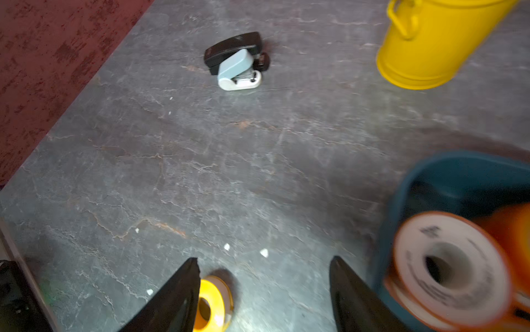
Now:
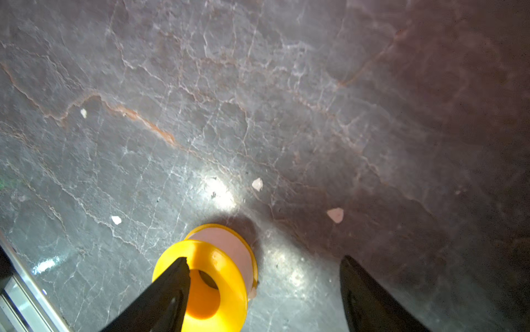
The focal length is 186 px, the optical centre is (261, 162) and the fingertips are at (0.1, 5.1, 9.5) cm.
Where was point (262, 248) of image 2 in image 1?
[233, 283]
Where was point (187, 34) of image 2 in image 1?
[191, 184]
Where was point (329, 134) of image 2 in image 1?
[254, 215]
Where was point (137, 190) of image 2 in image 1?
[164, 268]
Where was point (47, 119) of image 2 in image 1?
[114, 238]
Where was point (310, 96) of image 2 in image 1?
[244, 200]
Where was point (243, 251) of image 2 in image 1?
[223, 286]
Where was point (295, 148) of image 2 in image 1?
[241, 224]
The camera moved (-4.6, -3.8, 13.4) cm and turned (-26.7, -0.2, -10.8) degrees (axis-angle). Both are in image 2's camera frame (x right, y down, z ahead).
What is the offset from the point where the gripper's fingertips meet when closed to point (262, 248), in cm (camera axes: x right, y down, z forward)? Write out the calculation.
Match in image 1: (233, 283)
Lens distortion: small, but non-square pixels can throw off triangulation
Estimated depth: about 11.8 cm
Right of the camera: about 0.1 cm
Down from the camera: about 5.1 cm
Offset = (right, down, depth) - fingertips = (0.1, 5.1, 11.8) - (0.1, 5.1, 9.5) = (0.0, 0.0, 2.3) cm
Would the fingertips close on that exact spot? no
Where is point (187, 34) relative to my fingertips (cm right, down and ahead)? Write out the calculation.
Match in image 1: (191, 184)
Lens distortion: small, but non-square pixels can throw off triangulation
Estimated depth: about 11.7 cm
Right of the camera: about -4.6 cm
Down from the camera: about -7.5 cm
Offset = (right, down, depth) - fingertips = (-4.6, -7.5, 11.7) - (0.1, 5.1, 9.5) = (-4.7, -12.6, 2.2) cm
Would the fingertips close on that exact spot? no
